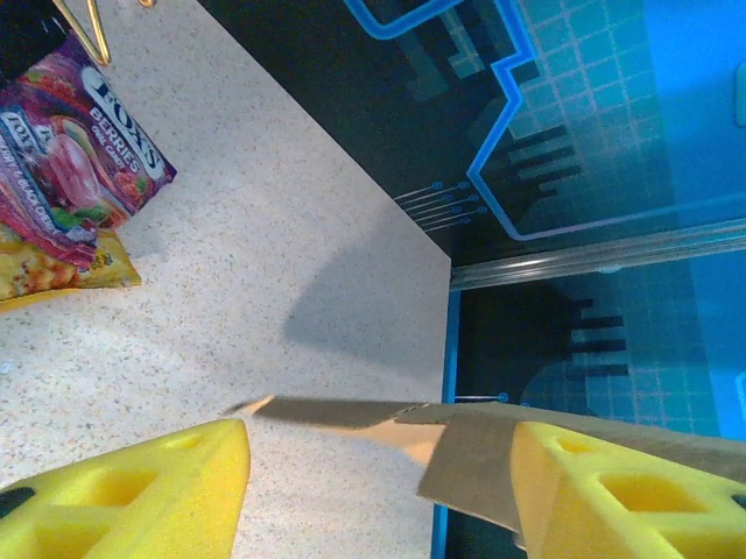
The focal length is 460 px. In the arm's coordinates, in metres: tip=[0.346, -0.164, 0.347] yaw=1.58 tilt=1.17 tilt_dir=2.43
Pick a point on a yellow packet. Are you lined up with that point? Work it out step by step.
Yellow packet: pixel (32, 276)
Where the gripper would land, going straight down: left of the image
Offset right in the image ≈ 0.032 m
Offset up in the image ≈ 0.097 m
Image right, in the arm's axes = (cos(yaw), sin(yaw)) = (cos(1.58), sin(1.58)) = (-0.009, 1.000)
Image up, in the arm's axes = (-sin(yaw), cos(yaw)) = (-1.000, -0.009)
Move = offset right · image right + offset up · image up = 0.032 · (-0.009, 1.000) + 0.097 · (-1.000, -0.009) = (-0.097, 0.031) m
New position = tip + move = (0.346, -0.164) + (-0.097, 0.031) = (0.249, -0.133) m
Distance to move = √((-0.097)² + 0.031²) = 0.102 m
Lined up (within 0.02 m)? 0.102 ≥ 0.02, so no
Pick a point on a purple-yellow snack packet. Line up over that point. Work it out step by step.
Purple-yellow snack packet: pixel (82, 168)
Where the gripper would land, going straight down: left of the image
Offset right in the image ≈ 0.037 m
Offset up in the image ≈ 0.174 m
Image right, in the arm's axes = (cos(yaw), sin(yaw)) = (cos(1.58), sin(1.58)) = (-0.009, 1.000)
Image up, in the arm's axes = (-sin(yaw), cos(yaw)) = (-1.000, -0.009)
Move = offset right · image right + offset up · image up = 0.037 · (-0.009, 1.000) + 0.174 · (-1.000, -0.009) = (-0.174, 0.035) m
New position = tip + move = (0.346, -0.164) + (-0.174, 0.035) = (0.172, -0.129) m
Distance to move = √((-0.174)² + 0.035²) = 0.177 m
Lined up before moving (within 0.02 m)? 0.177 ≥ 0.02, so no
